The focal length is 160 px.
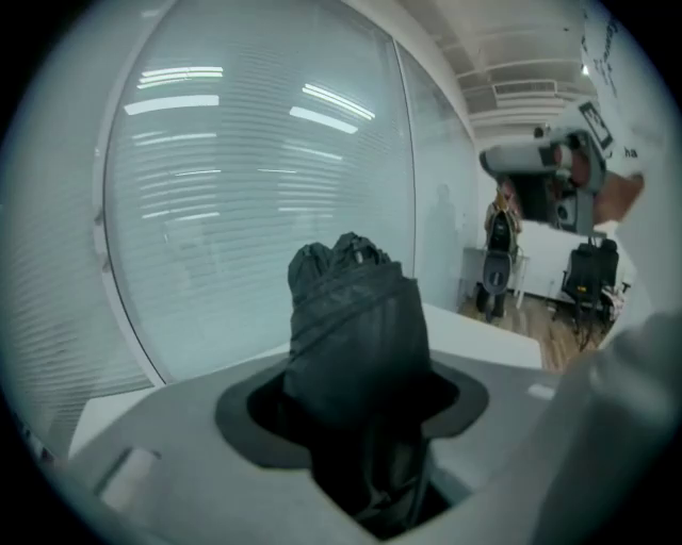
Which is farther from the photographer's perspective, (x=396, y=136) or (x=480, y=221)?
(x=480, y=221)

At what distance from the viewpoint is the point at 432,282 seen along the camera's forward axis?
4.118 feet

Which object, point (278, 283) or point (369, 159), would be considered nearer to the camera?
point (278, 283)

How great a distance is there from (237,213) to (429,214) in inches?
48.44

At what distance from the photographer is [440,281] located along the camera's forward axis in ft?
4.532

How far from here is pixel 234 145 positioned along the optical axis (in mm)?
327

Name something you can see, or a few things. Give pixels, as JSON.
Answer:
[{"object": "glass wall", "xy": [245, 193]}, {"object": "folded umbrella", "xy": [358, 329]}]

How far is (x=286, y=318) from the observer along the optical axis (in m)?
0.521

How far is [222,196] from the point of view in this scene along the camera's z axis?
0.346 meters

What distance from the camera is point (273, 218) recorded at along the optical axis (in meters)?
0.450

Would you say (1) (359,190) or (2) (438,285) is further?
(2) (438,285)

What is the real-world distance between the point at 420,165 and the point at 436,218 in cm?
44.9

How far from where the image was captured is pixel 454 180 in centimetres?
139.8

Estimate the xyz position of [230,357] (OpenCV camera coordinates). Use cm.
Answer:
(-35.7, 26.9, 41.4)

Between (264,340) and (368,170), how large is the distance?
0.807m

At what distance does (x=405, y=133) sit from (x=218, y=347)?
1.418 meters

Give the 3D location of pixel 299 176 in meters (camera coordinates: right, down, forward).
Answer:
(-0.143, -0.319, 0.475)

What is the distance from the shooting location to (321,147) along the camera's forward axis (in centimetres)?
49.6
